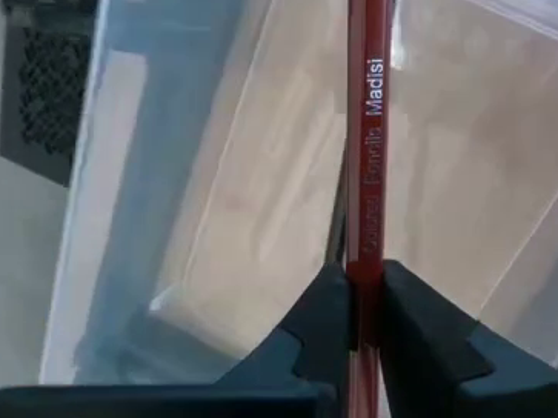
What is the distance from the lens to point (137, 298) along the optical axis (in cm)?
25.4

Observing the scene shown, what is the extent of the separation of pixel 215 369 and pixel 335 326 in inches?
6.95

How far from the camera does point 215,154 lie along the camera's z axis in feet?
0.69

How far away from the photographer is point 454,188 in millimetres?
182

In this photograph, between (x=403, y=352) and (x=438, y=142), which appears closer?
(x=403, y=352)

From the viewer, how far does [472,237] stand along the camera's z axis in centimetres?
18.7

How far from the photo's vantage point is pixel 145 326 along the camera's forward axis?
0.25 m

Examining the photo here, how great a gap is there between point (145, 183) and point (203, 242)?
0.04m

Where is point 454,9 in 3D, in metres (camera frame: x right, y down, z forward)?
(0.058, -0.066, 0.160)

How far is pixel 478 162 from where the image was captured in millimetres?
176

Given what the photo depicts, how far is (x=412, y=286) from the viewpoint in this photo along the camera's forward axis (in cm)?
9.0

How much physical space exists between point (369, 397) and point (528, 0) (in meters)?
0.13

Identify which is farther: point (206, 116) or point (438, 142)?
point (206, 116)

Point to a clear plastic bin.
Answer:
(463, 148)

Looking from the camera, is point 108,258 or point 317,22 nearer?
point 317,22

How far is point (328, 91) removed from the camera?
7.28 inches

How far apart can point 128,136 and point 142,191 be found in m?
0.03

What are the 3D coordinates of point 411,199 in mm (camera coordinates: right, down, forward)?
(51, -4, 190)
